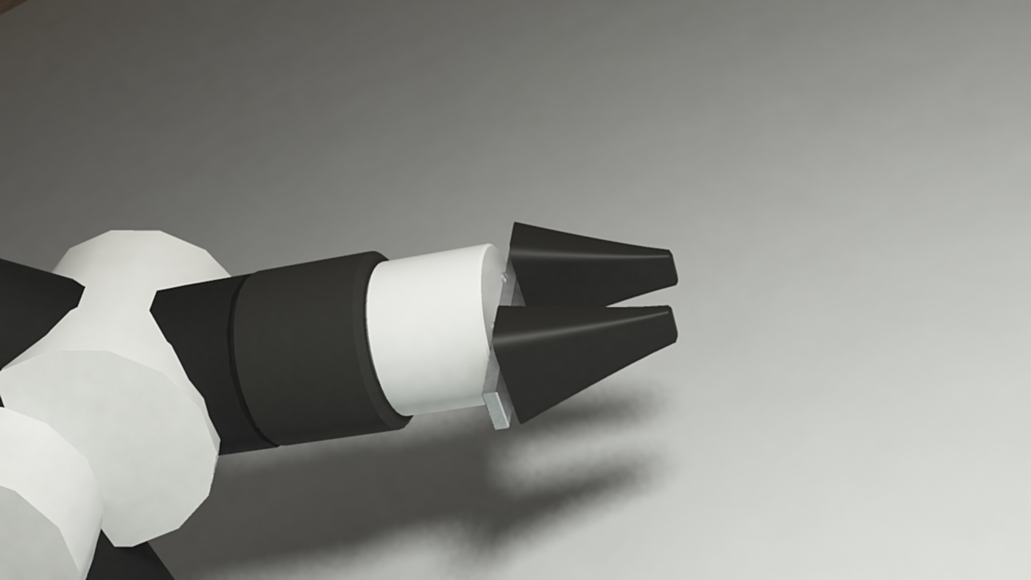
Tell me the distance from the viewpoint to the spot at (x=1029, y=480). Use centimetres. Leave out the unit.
52.6
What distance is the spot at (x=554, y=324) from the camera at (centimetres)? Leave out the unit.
49.0
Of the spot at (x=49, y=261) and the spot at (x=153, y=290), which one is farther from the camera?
spot at (x=49, y=261)
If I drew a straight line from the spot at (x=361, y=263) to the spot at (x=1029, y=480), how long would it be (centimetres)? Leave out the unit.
28.1
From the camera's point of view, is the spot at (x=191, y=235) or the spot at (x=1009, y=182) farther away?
spot at (x=191, y=235)
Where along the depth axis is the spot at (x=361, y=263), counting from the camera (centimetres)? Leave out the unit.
52.5
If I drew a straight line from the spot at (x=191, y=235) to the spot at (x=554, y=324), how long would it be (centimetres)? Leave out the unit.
74.8
